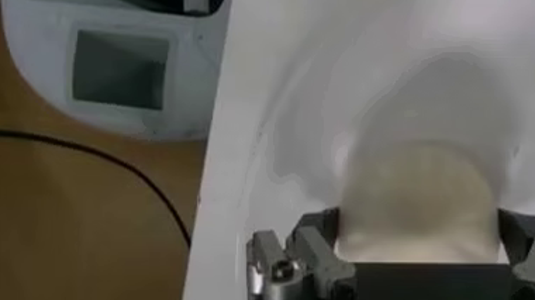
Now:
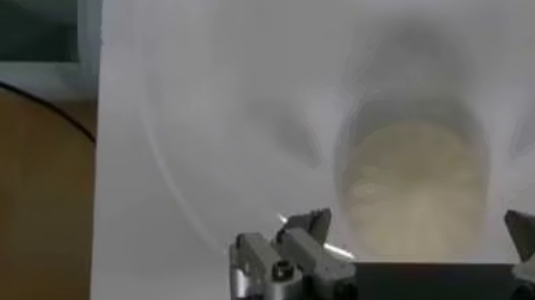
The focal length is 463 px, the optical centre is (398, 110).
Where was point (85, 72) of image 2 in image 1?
[166, 119]
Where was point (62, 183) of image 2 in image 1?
[129, 215]
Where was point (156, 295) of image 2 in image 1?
out of view
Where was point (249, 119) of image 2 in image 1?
out of view
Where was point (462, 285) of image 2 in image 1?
on the gripper
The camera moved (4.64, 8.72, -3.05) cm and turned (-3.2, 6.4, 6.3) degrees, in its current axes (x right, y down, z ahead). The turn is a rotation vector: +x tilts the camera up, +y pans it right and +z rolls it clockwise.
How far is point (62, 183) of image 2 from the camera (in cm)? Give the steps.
Same point in image 1: (129, 215)
Lens distortion: small
Corrected for the turn = (129, 215) rotated by (3.2, -6.4, -6.3) degrees = (72, 228)
Disparity in y = 228 - 183 = 45 px
Pixels from centre = 228 - 110 = 118 px
Depth = (focal length × move down - pixels from centre × move ahead) / disparity = (463 × 8.72 - 118 × (-3.05)) / 45 = (4037.36 - (-359.9)) / 45 = 4397.26 / 45 = 97.7 cm
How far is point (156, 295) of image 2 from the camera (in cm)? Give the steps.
Same point in image 1: out of view, so can't triangulate
Depth ≈ 26.0 cm
